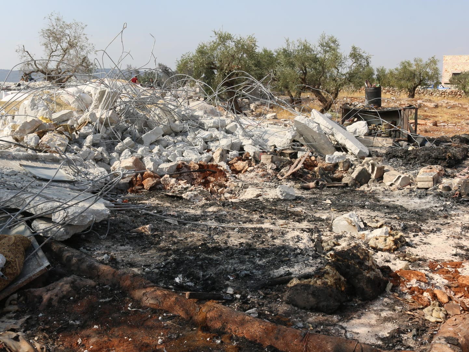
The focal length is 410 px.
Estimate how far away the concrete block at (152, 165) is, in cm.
792.2
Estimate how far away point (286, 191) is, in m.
6.89
